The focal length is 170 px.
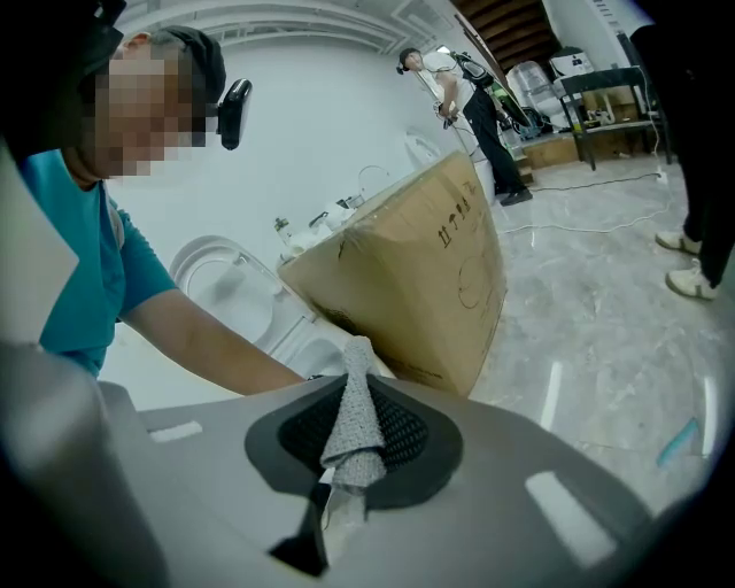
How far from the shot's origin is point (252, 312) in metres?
0.58

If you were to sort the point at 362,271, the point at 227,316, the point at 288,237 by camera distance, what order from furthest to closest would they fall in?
1. the point at 288,237
2. the point at 227,316
3. the point at 362,271

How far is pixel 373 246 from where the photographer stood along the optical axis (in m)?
0.24

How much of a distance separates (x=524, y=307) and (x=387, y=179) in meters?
1.05

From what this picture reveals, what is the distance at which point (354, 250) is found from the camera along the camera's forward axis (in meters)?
0.27

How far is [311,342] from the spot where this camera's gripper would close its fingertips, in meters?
0.51

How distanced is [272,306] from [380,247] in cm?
51.5

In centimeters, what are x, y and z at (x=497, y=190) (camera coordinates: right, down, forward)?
(109.9, -82.9, 111.8)

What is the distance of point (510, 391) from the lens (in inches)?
16.79

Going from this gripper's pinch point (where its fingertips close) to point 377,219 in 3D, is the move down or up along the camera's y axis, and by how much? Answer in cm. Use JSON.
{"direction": "up", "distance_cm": 15.3}

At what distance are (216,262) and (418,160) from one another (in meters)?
1.91

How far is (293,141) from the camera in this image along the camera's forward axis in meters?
0.88

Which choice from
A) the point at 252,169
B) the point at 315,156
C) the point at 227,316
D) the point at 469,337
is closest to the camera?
the point at 469,337

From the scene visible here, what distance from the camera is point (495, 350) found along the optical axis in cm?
53.2

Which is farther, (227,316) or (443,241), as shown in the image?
(227,316)

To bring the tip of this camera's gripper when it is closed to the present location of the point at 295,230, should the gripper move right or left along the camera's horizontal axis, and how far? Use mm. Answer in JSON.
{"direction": "left", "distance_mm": 278}

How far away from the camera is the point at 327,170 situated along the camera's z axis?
1017mm

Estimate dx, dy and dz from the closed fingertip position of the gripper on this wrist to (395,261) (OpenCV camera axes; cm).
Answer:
(5.3, -9.6, 15.4)

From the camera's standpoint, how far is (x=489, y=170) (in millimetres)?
1065

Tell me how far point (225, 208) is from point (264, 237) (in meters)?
0.27

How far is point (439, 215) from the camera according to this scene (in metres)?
0.31

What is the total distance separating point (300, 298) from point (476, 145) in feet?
14.95

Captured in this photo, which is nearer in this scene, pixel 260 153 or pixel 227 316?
pixel 227 316

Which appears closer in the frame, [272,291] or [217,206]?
[272,291]

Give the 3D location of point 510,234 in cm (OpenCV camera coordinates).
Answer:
(89.7, -34.0, 86.5)

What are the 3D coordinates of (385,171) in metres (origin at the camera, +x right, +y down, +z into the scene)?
(0.130, -0.781, 1.016)

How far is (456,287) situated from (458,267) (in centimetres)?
4.6
